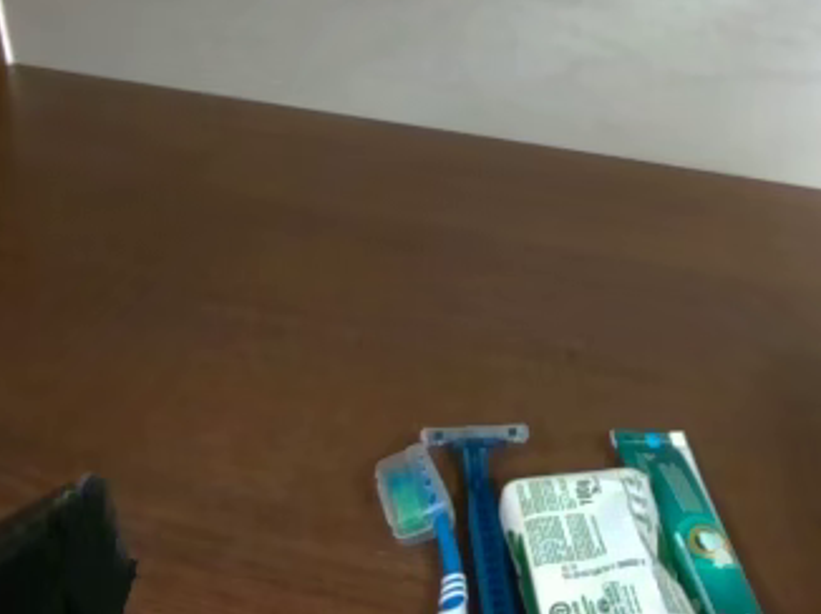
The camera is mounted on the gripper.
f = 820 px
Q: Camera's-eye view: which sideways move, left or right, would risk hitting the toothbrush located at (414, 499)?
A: left
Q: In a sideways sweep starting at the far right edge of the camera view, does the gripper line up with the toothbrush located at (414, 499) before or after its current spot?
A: after
